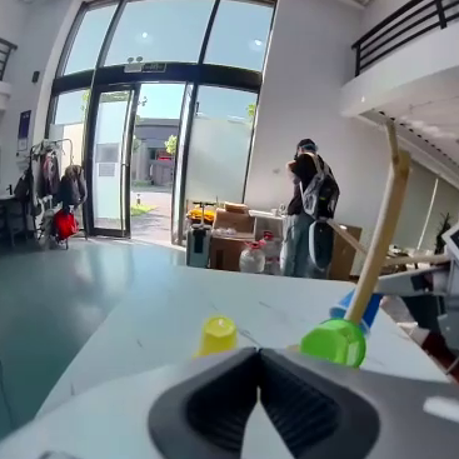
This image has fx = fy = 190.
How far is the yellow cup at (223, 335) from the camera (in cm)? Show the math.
Physical span: about 5.0 cm
Opposite edges: (201, 335), (237, 335)
Span in the image = 237 - 201 = 36 px
Distance = focal length * physical span / span in the image = 190 * 5.0 / 36 = 26.4 cm
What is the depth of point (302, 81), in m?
2.076
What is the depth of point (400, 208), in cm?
17.7
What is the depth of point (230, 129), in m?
2.441
